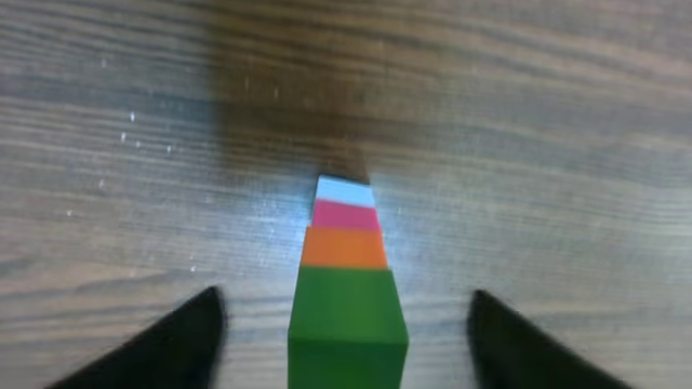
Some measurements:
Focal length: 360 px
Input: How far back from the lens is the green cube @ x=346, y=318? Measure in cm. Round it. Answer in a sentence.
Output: It's 8cm away.
